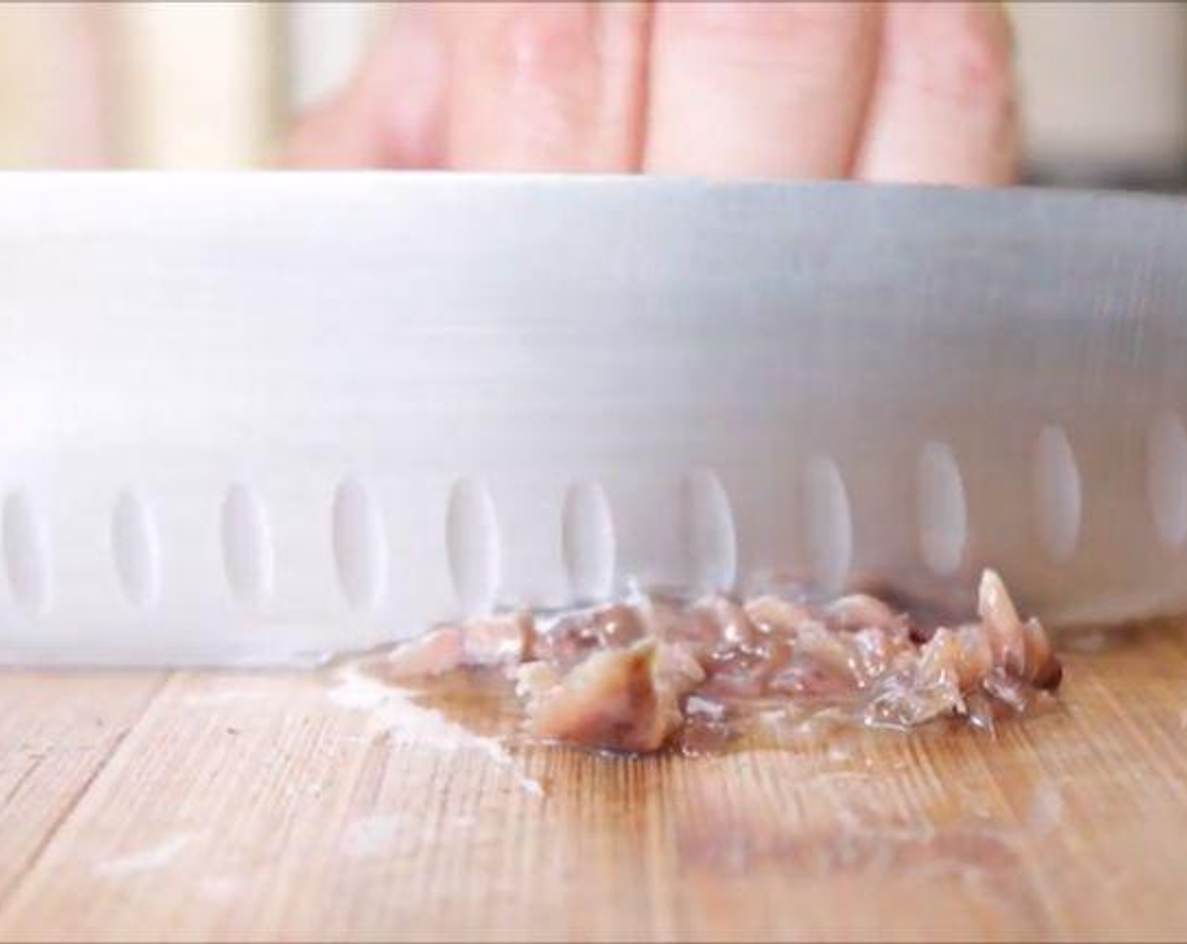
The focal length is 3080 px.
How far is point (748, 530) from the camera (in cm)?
29.1
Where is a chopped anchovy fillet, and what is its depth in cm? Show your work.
Position in the image: (749, 665)
Endpoints: (384, 670), (1058, 661)
Size in pixels = sqrt((1058 - 384)^2 + (670 - 661)^2) = 674 px
Actual size ≈ 6.0 cm
Depth = focal length * actual size / size in pixels = 3080 * 6.0 / 674 = 27.4 cm
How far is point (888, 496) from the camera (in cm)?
29.1
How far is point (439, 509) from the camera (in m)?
0.29
